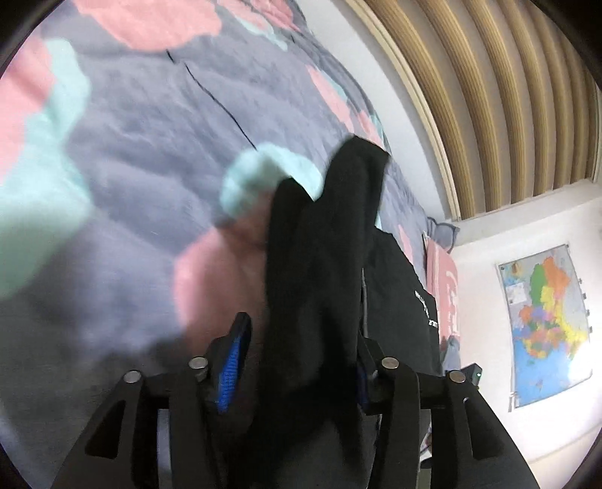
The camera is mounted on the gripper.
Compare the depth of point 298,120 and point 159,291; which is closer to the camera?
Point 159,291
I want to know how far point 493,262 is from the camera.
About 106.5 cm
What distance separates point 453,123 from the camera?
About 70.9 cm
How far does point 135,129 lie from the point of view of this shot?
About 11.2 cm
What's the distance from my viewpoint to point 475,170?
About 86.1 cm
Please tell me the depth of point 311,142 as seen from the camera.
About 32.7 cm
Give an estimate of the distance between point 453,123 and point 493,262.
About 89.1 cm
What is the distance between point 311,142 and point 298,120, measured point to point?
About 3.9 cm
